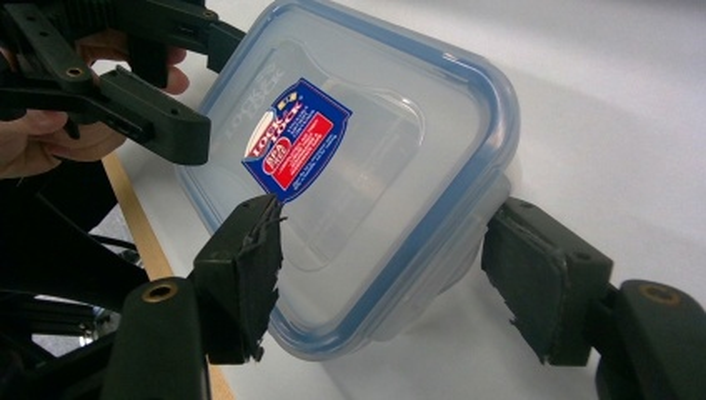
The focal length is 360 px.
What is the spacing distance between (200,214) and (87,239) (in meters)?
0.386

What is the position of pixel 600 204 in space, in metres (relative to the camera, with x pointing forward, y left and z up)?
(0.117, -0.081, -0.001)

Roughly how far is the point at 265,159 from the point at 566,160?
103 millimetres

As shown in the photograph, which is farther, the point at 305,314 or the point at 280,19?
the point at 280,19

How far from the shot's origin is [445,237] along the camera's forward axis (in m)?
0.078

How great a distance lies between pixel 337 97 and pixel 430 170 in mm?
38

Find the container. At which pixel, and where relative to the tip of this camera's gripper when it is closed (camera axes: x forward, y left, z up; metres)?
(367,165), offset (-0.023, 0.005, 0.015)

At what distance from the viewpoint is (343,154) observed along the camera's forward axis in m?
0.094

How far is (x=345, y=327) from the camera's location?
0.263ft

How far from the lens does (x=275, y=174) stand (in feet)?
0.342

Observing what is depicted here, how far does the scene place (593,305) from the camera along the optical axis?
0.061 meters

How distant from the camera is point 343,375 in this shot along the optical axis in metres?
0.137

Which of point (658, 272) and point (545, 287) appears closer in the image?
point (545, 287)

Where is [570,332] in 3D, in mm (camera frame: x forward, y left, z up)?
(63, -38, -23)

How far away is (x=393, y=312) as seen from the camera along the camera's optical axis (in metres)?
0.083

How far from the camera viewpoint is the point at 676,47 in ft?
0.405

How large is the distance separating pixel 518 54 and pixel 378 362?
0.136m

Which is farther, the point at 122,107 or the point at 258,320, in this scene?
the point at 122,107
